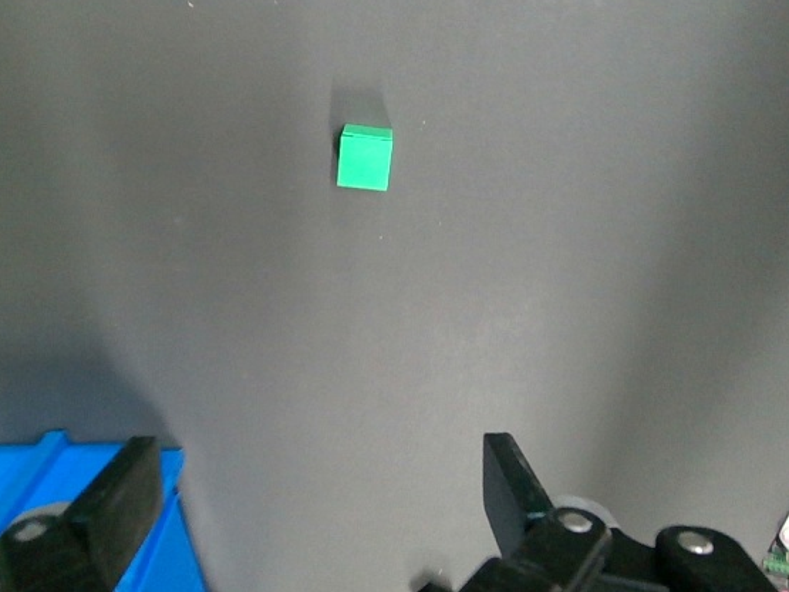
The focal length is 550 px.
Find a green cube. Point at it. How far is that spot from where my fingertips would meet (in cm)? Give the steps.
Where the fingertips would meet: pixel (323, 470), depth ≈ 16.4 cm
Green cube: pixel (364, 155), depth ≈ 38.2 cm
Ahead = object depth − fingertip depth = 38.2 − 16.4 = 21.8 cm
Right of the fingertips ≈ 1.5 cm
Down from the fingertips ≈ -13.6 cm
Distance = √(ahead² + right² + down²) = √(21.8² + 1.5² + (-13.6)²) = 25.7 cm
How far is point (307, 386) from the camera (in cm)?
50.8
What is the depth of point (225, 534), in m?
0.605
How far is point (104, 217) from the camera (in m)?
0.443
